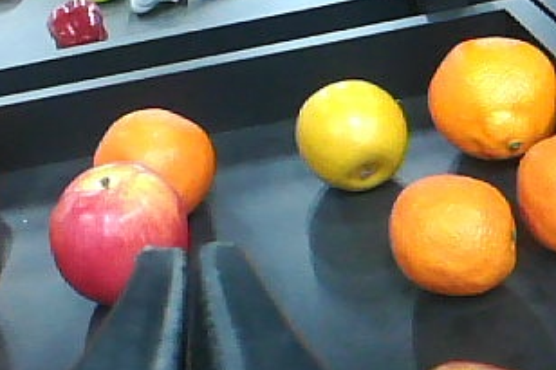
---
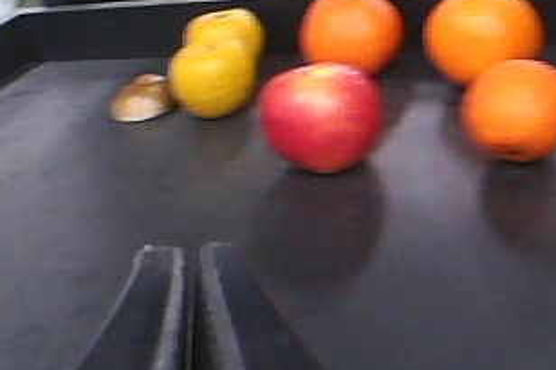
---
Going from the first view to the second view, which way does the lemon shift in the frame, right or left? Left.
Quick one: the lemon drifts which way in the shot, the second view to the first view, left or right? Right.
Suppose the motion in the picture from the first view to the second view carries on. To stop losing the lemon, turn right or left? Left.
